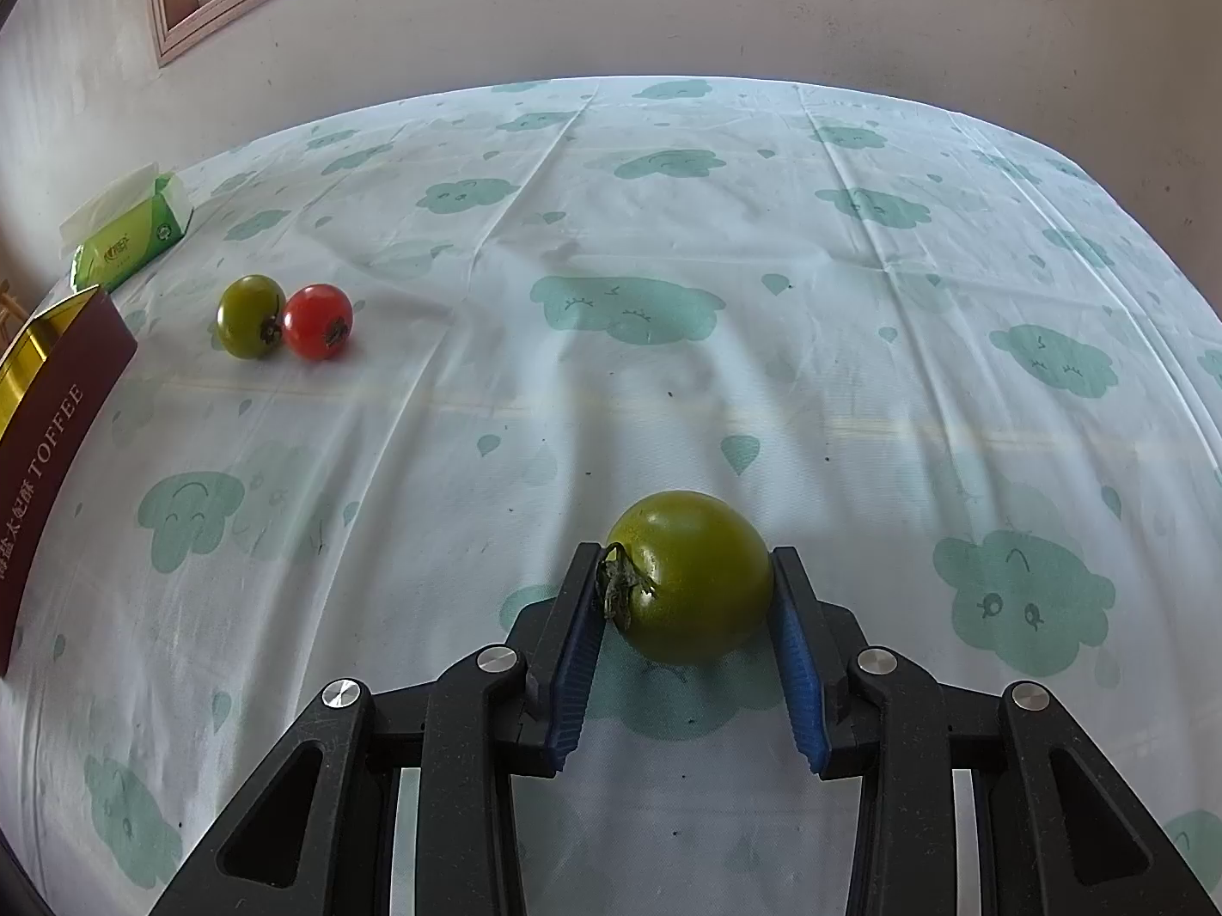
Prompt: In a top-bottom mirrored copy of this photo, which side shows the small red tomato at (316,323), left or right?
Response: left

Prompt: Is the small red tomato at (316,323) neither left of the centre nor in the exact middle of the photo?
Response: no

